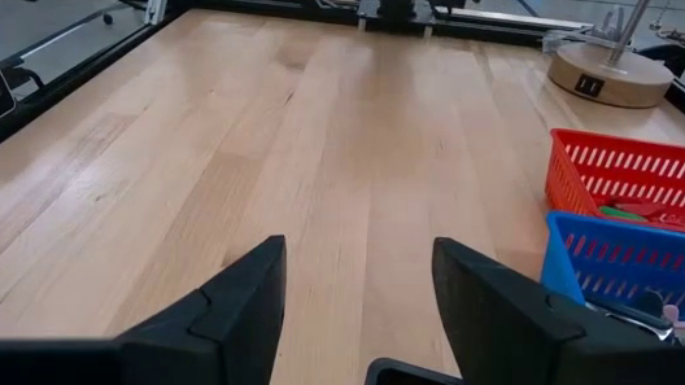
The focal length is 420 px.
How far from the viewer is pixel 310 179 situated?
35.5 cm

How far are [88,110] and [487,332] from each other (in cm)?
44.5

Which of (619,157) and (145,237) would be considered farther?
(619,157)

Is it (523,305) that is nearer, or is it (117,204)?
(523,305)

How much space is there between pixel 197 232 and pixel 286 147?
130mm

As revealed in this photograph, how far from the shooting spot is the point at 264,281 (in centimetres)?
7.8

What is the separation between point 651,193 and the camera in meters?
0.36

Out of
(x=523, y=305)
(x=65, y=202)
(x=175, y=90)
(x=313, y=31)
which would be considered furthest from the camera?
(x=313, y=31)

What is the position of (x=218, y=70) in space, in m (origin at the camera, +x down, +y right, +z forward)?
(-0.151, -0.154, 0.509)

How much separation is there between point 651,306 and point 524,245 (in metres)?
0.09

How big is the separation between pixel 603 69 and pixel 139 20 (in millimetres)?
662

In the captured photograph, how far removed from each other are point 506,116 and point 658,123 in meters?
0.19

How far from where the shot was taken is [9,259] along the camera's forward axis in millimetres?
255

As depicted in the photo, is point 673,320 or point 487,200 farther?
point 487,200

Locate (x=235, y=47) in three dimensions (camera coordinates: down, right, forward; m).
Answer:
(-0.203, -0.150, 0.575)

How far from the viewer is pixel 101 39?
553mm

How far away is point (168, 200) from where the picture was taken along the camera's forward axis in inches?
12.40

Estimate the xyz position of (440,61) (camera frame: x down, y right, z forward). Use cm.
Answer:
(-18.8, 14.0, 60.2)

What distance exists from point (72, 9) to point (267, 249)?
755mm

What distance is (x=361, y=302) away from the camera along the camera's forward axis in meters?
0.26

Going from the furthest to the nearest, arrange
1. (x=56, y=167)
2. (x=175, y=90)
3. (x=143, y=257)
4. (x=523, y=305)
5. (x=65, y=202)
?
1. (x=175, y=90)
2. (x=56, y=167)
3. (x=65, y=202)
4. (x=143, y=257)
5. (x=523, y=305)

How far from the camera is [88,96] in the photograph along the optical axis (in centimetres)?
42.9

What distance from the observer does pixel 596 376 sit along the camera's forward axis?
0.177ft
